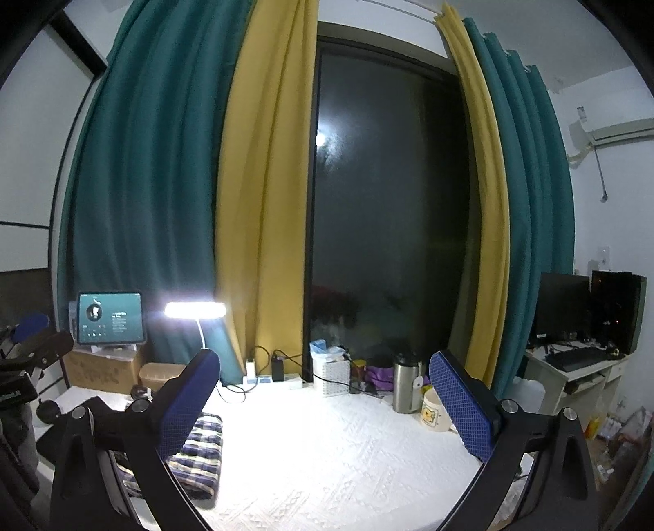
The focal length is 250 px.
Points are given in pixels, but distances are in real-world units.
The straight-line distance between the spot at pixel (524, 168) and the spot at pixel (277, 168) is 95.1 cm.
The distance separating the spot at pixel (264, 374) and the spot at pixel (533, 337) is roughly 125.3 cm.
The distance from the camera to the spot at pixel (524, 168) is 69.8 cm.
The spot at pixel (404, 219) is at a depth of 87.7 cm.
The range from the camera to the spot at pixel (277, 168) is 65.8 cm.
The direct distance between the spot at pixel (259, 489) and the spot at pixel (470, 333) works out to 84.7 cm.
